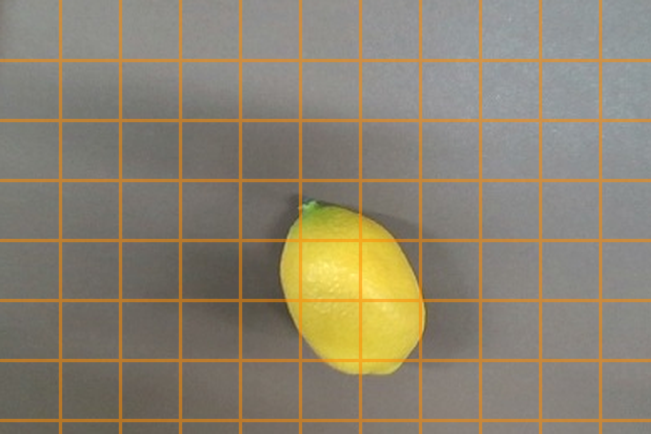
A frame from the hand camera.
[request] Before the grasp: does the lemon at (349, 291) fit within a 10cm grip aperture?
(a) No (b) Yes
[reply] b
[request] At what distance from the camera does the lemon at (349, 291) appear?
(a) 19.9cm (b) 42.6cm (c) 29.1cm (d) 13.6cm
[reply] c
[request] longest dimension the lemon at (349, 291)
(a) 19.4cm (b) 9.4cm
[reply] b
